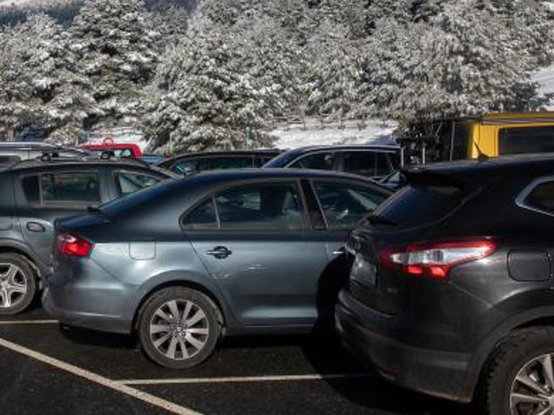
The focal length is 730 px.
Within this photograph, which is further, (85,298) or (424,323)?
(85,298)

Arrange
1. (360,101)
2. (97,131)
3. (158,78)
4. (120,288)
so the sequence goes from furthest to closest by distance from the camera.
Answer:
(360,101) → (97,131) → (158,78) → (120,288)

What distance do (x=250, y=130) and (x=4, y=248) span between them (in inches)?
1164

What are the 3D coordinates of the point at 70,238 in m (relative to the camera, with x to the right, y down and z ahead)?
(-1.68, 0.25, 5.85)

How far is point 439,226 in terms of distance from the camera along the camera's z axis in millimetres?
4192

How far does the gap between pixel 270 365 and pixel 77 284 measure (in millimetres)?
1685

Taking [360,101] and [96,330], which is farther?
[360,101]

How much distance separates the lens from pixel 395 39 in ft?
204

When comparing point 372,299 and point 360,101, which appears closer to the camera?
point 372,299

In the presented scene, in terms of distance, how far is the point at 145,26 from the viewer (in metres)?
56.4

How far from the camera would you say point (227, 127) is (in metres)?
36.5

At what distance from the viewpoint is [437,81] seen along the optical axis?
39864 millimetres

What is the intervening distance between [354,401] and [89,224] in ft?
8.17

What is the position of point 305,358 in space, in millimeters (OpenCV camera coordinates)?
(232, 1255, 6171)

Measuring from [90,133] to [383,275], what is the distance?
48.4 meters

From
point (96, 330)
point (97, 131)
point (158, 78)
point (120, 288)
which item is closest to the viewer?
point (120, 288)

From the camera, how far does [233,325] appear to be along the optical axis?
19.4 feet

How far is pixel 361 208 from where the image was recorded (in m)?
6.40

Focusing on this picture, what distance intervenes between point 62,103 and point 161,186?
131ft

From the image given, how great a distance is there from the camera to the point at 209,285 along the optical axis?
19.0 feet

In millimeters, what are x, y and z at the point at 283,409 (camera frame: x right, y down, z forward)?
(40, 1355, 4994)

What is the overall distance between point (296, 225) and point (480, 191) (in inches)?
83.0

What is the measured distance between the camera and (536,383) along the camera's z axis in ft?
13.5
